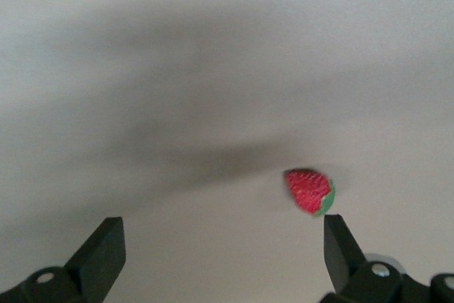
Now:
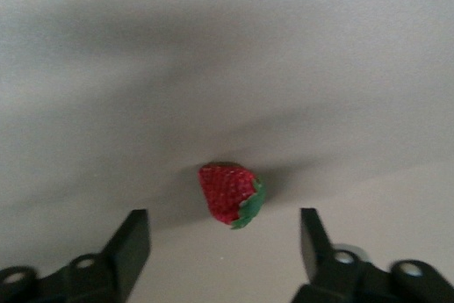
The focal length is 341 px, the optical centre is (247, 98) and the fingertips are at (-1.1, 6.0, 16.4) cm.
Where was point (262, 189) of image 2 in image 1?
[334, 188]
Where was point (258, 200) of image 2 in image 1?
[333, 196]
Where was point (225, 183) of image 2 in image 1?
[309, 185]
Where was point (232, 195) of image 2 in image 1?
[314, 193]
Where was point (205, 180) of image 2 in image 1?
[293, 182]
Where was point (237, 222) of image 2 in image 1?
[318, 212]
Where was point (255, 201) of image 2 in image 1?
[331, 197]
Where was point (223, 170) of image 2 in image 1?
[306, 175]
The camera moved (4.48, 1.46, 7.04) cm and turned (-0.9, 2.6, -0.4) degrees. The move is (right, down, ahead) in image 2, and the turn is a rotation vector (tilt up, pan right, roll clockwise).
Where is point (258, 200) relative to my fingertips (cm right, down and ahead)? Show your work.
In image 1: (333, 196)
Lens distortion: small
With the camera's turn undone = (333, 196) rotated by (0.9, -2.6, 0.4) degrees = (316, 190)
Parallax in x = 316 - 258 = 58 px
Pixels from centre = 316 - 247 = 69 px
Depth = (focal length * move right - pixels from centre * move ahead) / parallax = (341 * 4.48 - 69 * 7.04) / 58 = (1527.68 - 485.76) / 58 = 1041.92 / 58 = 18.0 cm
Right of the camera = (x - centre x) * depth / focal length = (258 - 247) * 18.0 / 341 = 0.6 cm
Down from the camera = (y - centre y) * depth / focal length = (200 - 98) * 18.0 / 341 = 5.4 cm
From the fingertips = (right, down, depth) - fingertips = (0.6, 5.4, 18.0) - (-1.1, 6.0, 16.4) = (1.7, -0.6, 1.6) cm
If I closed now, would that point be between the fingertips? no
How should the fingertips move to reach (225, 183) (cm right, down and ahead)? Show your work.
In image 1: (309, 185)
Lens distortion: small
With the camera's turn undone = (309, 185) rotated by (0.9, -2.6, 0.4) degrees = (292, 179)
Parallax in x = 292 - 225 = 67 px
Pixels from centre = 292 - 247 = 45 px
Depth = (focal length * move right - pixels from centre * move ahead) / parallax = (341 * 4.48 - 45 * 7.04) / 67 = (1527.68 - 316.8) / 67 = 1210.88 / 67 = 18.1 cm
Right of the camera = (x - centre x) * depth / focal length = (225 - 247) * 18.1 / 341 = -1.2 cm
Down from the camera = (y - centre y) * depth / focal length = (183 - 98) * 18.1 / 341 = 4.5 cm
From the fingertips = (right, down, depth) - fingertips = (-1.2, 4.5, 18.1) - (-1.1, 6.0, 16.4) = (-0.1, -1.5, 1.7) cm
If I closed now, would that point be between the fingertips? no
